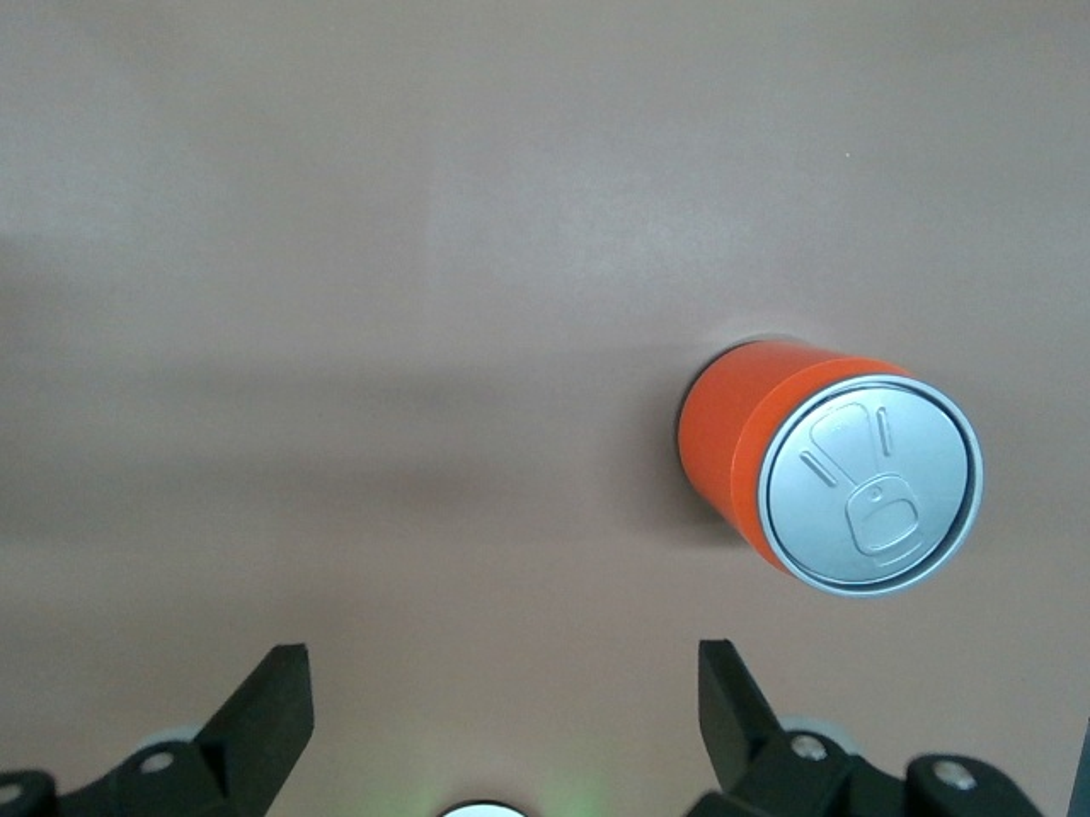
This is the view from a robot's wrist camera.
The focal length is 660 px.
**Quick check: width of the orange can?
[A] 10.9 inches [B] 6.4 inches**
[B] 6.4 inches

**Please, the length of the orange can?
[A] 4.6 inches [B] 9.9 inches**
[B] 9.9 inches

